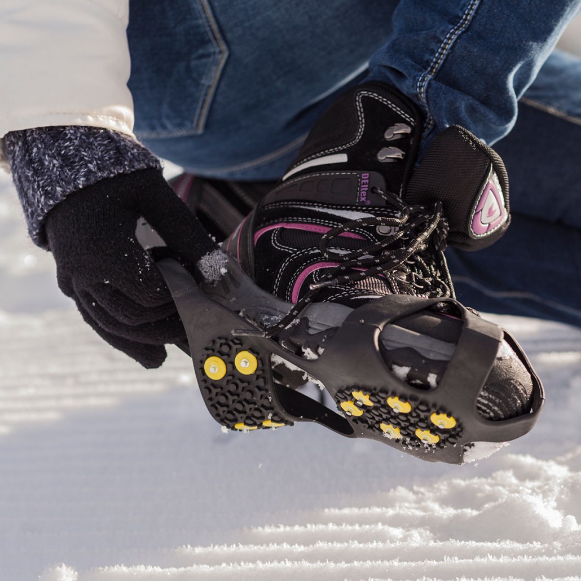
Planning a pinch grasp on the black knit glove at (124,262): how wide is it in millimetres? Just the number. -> 104
